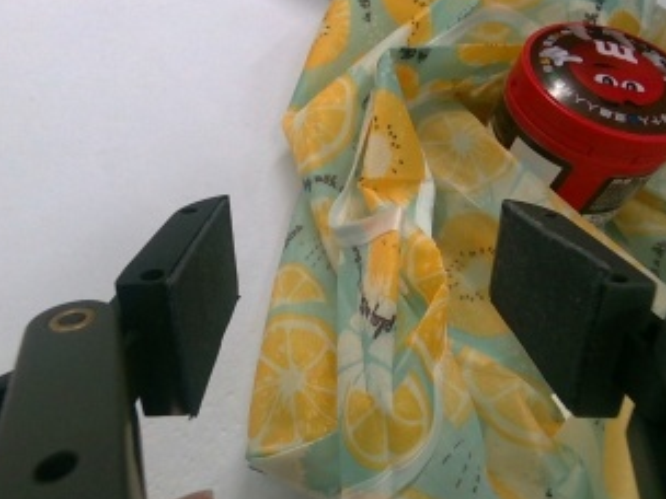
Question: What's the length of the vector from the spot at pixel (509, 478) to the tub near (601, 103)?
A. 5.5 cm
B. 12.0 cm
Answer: B

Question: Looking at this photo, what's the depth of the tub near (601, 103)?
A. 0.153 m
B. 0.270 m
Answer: A

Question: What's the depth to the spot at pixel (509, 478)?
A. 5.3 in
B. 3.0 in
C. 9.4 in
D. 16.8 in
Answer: A

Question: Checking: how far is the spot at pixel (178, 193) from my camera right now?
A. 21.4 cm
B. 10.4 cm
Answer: A

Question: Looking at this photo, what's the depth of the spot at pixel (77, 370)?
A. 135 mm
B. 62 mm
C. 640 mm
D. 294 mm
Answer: B

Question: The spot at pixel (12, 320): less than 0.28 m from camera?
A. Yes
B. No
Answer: A

